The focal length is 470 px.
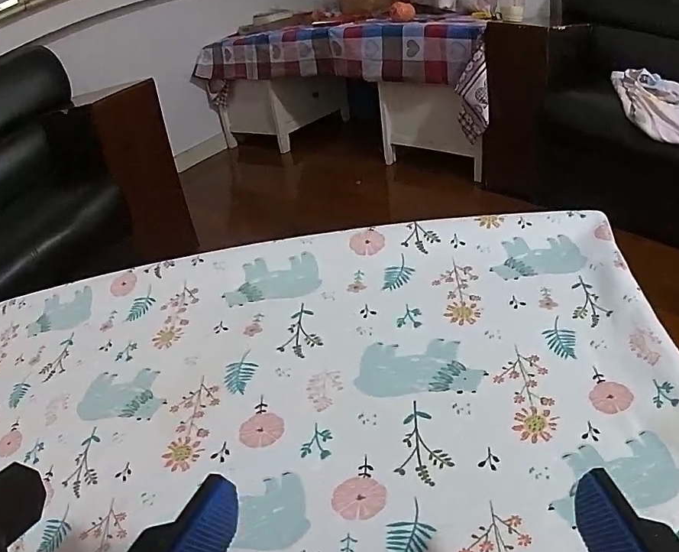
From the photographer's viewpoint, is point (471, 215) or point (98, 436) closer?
point (98, 436)

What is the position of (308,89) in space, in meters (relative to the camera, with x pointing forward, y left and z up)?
(1.969, 0.153, 0.827)

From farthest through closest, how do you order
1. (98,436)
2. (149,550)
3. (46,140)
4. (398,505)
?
(46,140) → (98,436) → (398,505) → (149,550)

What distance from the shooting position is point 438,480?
18.1cm

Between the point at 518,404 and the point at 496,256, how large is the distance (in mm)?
121

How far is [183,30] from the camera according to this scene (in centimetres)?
179.8

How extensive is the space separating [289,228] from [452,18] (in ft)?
2.890

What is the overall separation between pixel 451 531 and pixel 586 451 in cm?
7.2

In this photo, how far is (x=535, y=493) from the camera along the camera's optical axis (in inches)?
6.54

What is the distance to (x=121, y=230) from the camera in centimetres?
110.9

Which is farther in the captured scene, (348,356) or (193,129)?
(193,129)

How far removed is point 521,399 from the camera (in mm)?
207

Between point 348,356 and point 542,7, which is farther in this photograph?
point 542,7

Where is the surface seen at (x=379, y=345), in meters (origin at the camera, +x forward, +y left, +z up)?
(0.253, -0.021, -0.037)

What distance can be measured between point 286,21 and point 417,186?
1.067 m

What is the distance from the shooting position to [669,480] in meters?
0.152

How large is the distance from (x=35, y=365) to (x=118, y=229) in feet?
2.932

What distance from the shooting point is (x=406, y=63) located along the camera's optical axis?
4.517ft

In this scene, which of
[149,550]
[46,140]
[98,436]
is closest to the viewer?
[149,550]

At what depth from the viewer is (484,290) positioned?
10.84 inches

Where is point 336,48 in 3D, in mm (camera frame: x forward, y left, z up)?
(1500, 33, 790)

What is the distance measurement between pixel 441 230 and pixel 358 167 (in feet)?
4.791

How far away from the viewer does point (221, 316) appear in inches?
11.63
